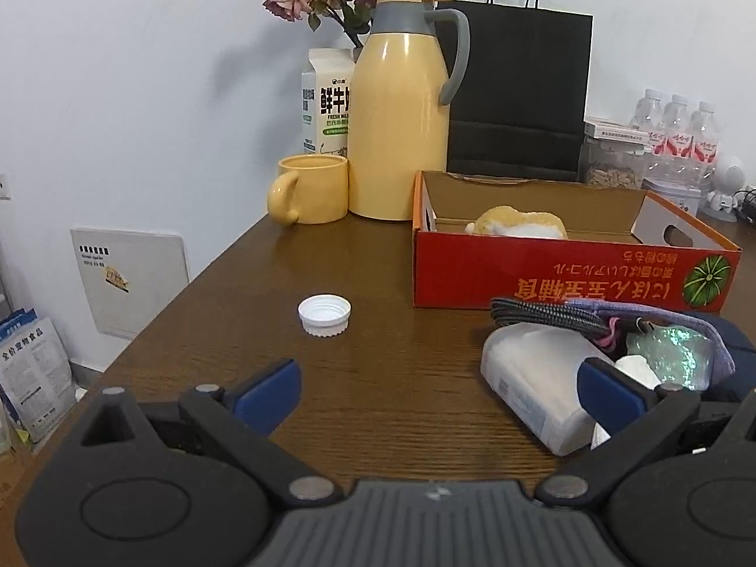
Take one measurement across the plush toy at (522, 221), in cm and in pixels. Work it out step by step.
Physical size ≈ 9.6 cm
Opposite edges: (476, 219), (564, 224)
Size in pixels = sqrt((564 - 476)^2 + (224 - 219)^2) = 88 px
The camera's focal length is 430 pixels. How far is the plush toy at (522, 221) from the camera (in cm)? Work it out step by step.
Depth = focal length * physical size / size in pixels = 430 * 9.6 / 88 = 46.9 cm
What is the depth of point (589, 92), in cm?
74.0
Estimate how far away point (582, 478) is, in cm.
6.2
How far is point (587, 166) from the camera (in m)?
0.701
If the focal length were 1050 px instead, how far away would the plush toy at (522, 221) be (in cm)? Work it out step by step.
Depth = focal length * physical size / size in pixels = 1050 * 9.6 / 88 = 114.5 cm
